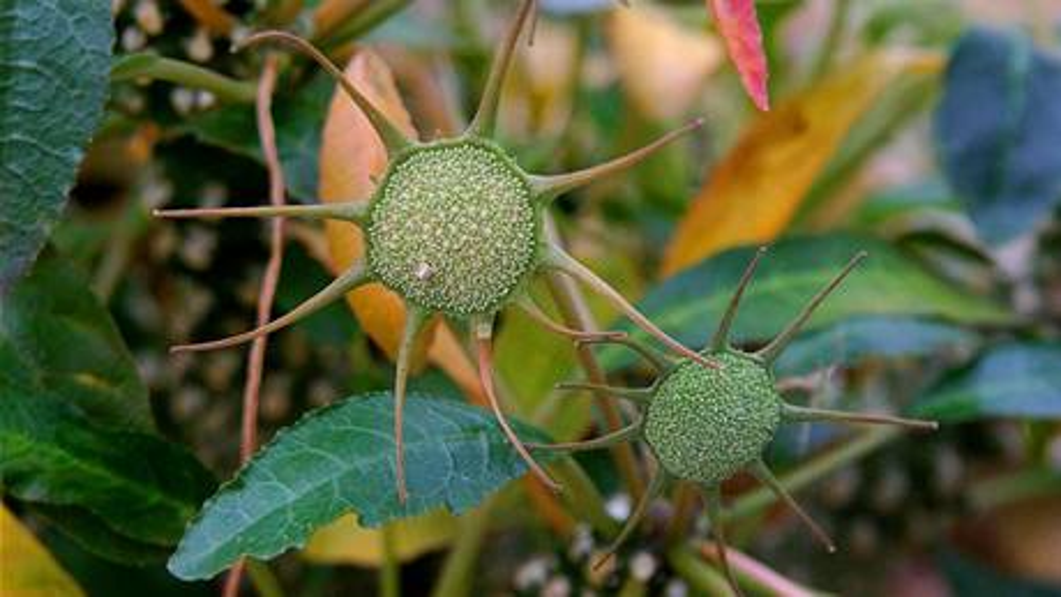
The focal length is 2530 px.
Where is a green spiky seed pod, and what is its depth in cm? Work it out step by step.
Pixel: (453, 229)
Opposite edges: (453, 141), (455, 316)
Apparent size = sqrt((455 - 453)^2 + (316 - 141)^2) = 175 px
True size ≈ 1.3 cm
Depth = focal length * true size / apparent size = 2530 * 1.3 / 175 = 18.8 cm
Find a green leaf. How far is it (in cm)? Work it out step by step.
Pixel: (796, 284)
Opposite edges: (640, 303), (999, 307)
Apparent size = sqrt((999 - 640)^2 + (307 - 303)^2) = 359 px
True size ≈ 3.7 cm
Depth = focal length * true size / apparent size = 2530 * 3.7 / 359 = 26.1 cm
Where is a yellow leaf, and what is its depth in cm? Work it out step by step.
Pixel: (356, 185)
Opposite edges: (347, 65), (476, 402)
Apparent size = sqrt((476 - 347)^2 + (402 - 65)^2) = 361 px
True size ≈ 3.1 cm
Depth = focal length * true size / apparent size = 2530 * 3.1 / 361 = 21.7 cm
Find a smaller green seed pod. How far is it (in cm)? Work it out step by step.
Pixel: (713, 418)
Opposite edges: (658, 457), (771, 376)
Apparent size = sqrt((771 - 658)^2 + (457 - 376)^2) = 139 px
True size ≈ 1.1 cm
Depth = focal length * true size / apparent size = 2530 * 1.1 / 139 = 20.0 cm
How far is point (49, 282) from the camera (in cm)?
22.6
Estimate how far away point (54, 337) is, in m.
0.22
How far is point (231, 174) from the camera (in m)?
0.26
